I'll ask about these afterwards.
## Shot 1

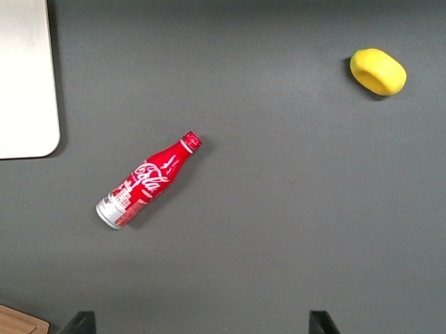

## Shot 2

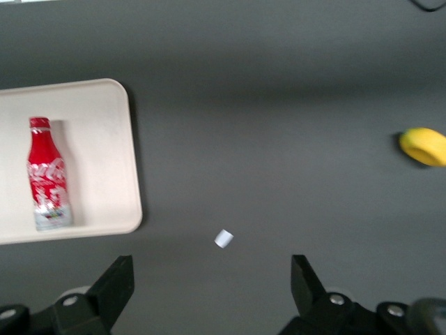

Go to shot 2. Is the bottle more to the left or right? left
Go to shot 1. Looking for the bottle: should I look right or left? left
